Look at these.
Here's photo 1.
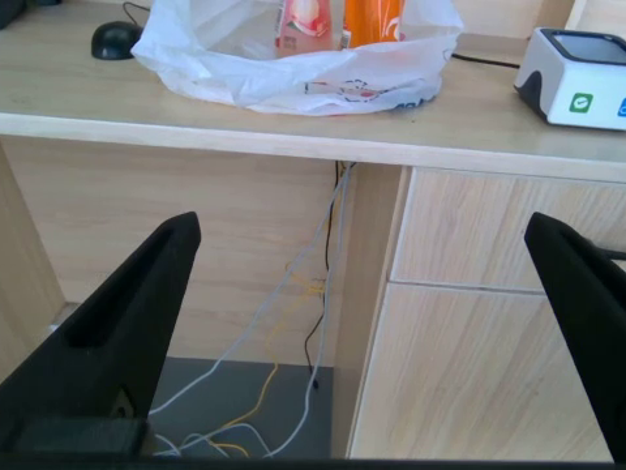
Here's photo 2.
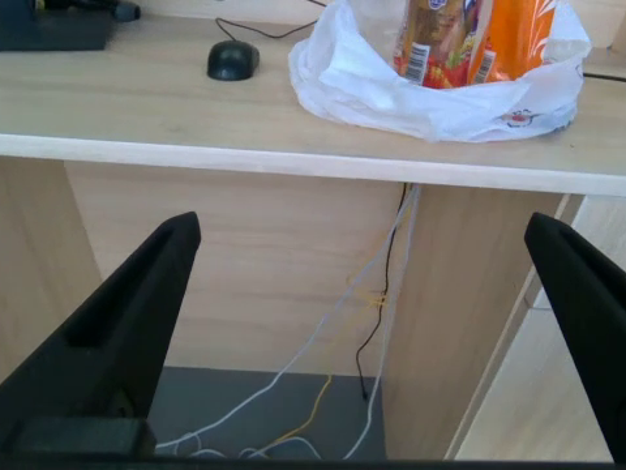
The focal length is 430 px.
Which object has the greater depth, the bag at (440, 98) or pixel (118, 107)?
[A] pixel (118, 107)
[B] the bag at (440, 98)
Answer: A
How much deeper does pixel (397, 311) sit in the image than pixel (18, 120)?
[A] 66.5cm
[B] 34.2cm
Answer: A
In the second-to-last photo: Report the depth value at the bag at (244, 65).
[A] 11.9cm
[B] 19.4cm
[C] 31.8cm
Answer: C
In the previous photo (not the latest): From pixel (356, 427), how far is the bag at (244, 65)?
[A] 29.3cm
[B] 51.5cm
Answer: B
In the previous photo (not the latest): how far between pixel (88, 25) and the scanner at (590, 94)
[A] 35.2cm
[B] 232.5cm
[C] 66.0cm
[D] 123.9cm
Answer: C
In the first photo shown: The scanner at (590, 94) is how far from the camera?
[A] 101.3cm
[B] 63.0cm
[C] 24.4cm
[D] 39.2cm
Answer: D
